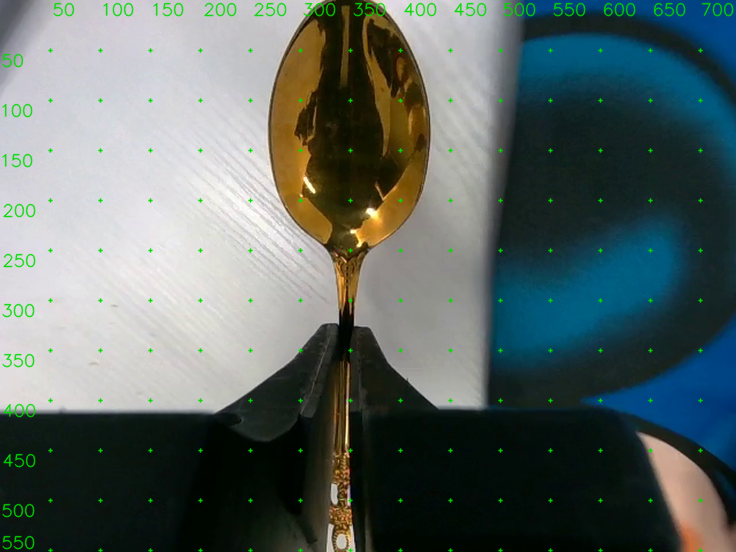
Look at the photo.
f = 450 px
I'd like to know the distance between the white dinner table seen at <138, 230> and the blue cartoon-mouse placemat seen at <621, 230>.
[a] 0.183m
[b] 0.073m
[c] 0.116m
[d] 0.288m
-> [a] 0.183m
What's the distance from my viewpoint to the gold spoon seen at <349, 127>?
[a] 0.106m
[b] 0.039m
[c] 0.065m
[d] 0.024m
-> [a] 0.106m
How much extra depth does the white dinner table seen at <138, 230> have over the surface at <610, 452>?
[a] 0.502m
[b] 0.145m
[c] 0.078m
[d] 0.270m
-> [b] 0.145m
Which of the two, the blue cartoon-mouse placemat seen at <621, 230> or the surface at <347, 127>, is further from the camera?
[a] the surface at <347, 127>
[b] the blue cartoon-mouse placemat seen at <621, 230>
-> [b] the blue cartoon-mouse placemat seen at <621, 230>
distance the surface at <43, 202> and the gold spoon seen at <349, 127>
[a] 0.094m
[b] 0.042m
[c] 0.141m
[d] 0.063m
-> [c] 0.141m
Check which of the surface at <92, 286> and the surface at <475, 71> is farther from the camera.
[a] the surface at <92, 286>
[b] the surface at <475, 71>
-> [a] the surface at <92, 286>
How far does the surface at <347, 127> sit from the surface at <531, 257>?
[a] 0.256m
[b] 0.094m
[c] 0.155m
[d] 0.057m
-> [b] 0.094m
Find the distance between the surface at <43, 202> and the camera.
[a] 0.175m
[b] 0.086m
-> [a] 0.175m
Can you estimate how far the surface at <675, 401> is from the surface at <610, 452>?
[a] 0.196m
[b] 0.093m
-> [a] 0.196m
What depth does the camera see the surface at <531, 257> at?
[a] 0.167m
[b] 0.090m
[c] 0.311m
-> [a] 0.167m
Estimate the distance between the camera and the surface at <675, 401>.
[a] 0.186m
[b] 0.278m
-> [a] 0.186m
